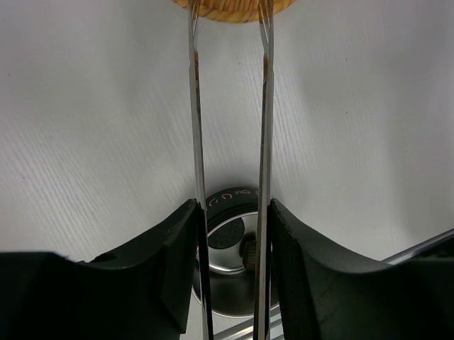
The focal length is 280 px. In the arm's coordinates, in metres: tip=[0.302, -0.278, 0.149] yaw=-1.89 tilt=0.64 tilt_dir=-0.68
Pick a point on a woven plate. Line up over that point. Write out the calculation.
Woven plate: pixel (225, 10)
Spot straight below the gripper: (200, 153)
Error right in the picture ≈ 0.023 m
Error up in the picture ≈ 0.122 m
Picture right, in the arm's axes = (cos(yaw), sin(yaw)) = (cos(-1.89), sin(-1.89)) = (-0.314, -0.949)
Picture up, in the arm's axes = (-sin(yaw), cos(yaw)) = (0.949, -0.314)
Move = error right × picture right + error up × picture up = 0.023 × (-0.314, -0.949) + 0.122 × (0.949, -0.314) = (0.109, -0.060) m
Goal = tip + move = (0.302, -0.278) + (0.109, -0.060) = (0.411, -0.338) m
Distance to move = √(0.109² + (-0.060)²) = 0.124 m
Lined up to begin with (within 0.02 m)? 0.124 ≥ 0.02, so no
